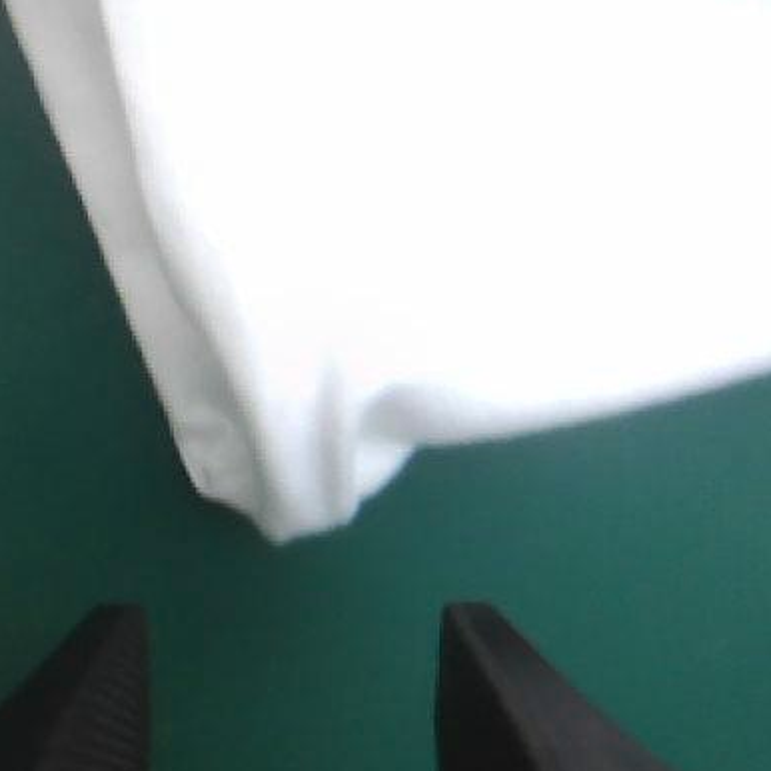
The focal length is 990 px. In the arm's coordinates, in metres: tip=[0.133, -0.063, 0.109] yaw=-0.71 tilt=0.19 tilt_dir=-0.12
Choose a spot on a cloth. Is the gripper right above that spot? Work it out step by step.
Cloth: at (404, 218)
Spot straight below the gripper: (265, 561)
Gap right in the image ≈ 0.022 m
Gap up in the image ≈ 0.052 m
Image right, in the arm's axes = (cos(yaw), sin(yaw)) = (cos(-0.71), sin(-0.71)) = (0.758, -0.652)
Image up, in the arm's axes = (-sin(yaw), cos(yaw)) = (0.652, 0.758)
Move = gap right * image right + gap up * image up = 0.022 * (0.758, -0.652) + 0.052 * (0.652, 0.758) = (0.051, 0.025) m
Goal = tip + move = (0.133, -0.063) + (0.051, 0.025) = (0.184, -0.038) m
Length of the move = sqrt(0.051^2 + 0.025^2) = 0.057 m
Lined up (within 0.02 m)? 0.057 >= 0.02, so no
